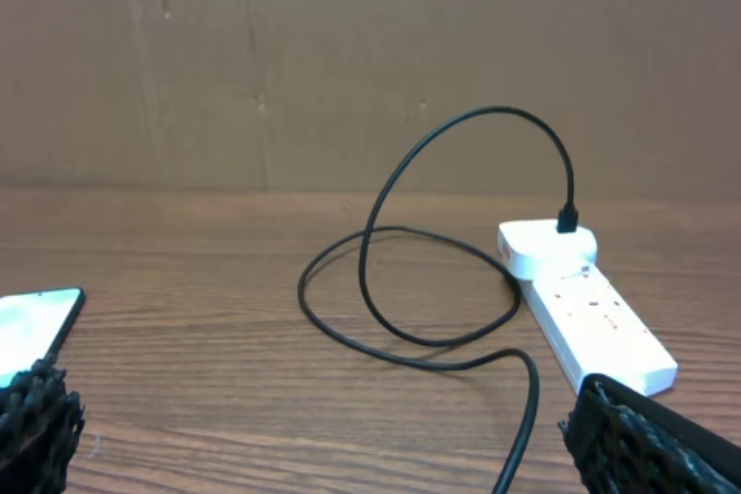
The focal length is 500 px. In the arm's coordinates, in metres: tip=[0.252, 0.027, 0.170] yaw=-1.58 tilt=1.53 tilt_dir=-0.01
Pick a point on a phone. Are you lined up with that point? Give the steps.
Phone: at (17, 333)
Where the gripper would land, going straight down: below the image
Error right in the image ~ -0.254 m
Error up in the image ~ 0.239 m
Image right, in the arm's axes = (cos(yaw), sin(yaw)) = (cos(-1.58), sin(-1.58)) = (-0.009, -1.000)
Image up, in the arm's axes = (-sin(yaw), cos(yaw)) = (1.000, -0.009)
Move = error right * image right + error up * image up = -0.254 * (-0.009, -1.000) + 0.239 * (1.000, -0.009) = (0.241, 0.252) m
New position = tip + move = (0.252, 0.027) + (0.241, 0.252) = (0.493, 0.279) m
Distance to move = sqrt(0.241**2 + 0.252**2) = 0.349 m
Lined up (within 0.02 m)? 0.349 >= 0.02, so no
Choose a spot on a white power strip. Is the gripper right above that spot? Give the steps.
White power strip: at (603, 344)
Where the gripper would land, going straight down: below the image
Error right in the image ~ 0.174 m
Error up in the image ~ 0.189 m
Image right, in the arm's axes = (cos(yaw), sin(yaw)) = (cos(-1.58), sin(-1.58)) = (-0.009, -1.000)
Image up, in the arm's axes = (-sin(yaw), cos(yaw)) = (1.000, -0.009)
Move = error right * image right + error up * image up = 0.174 * (-0.009, -1.000) + 0.189 * (1.000, -0.009) = (0.187, -0.176) m
New position = tip + move = (0.252, 0.027) + (0.187, -0.176) = (0.439, -0.149) m
Distance to move = sqrt(0.187**2 + (-0.176)**2) = 0.257 m
Lined up (within 0.02 m)? 0.257 >= 0.02, so no
